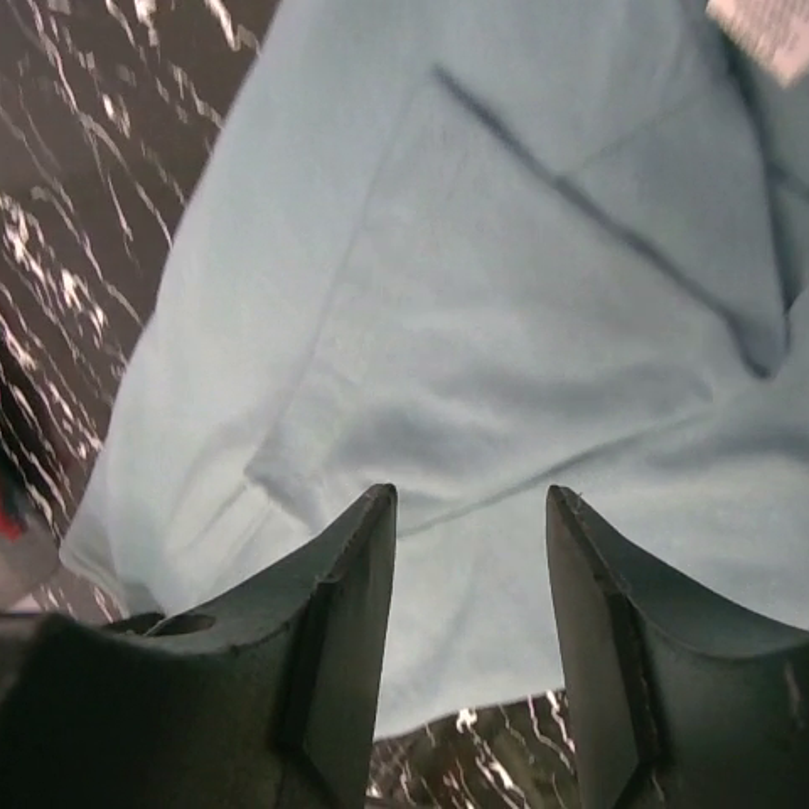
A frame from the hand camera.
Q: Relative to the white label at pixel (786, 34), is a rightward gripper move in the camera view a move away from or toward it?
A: toward
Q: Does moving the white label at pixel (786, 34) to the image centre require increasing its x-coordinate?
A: no
